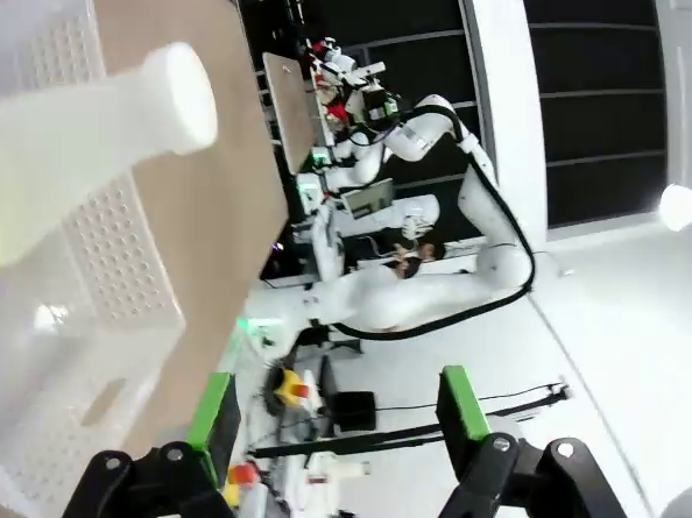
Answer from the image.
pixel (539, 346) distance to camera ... 3.24 meters
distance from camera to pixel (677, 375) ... 2.38 meters
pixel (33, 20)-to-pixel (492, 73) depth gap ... 3.65 meters
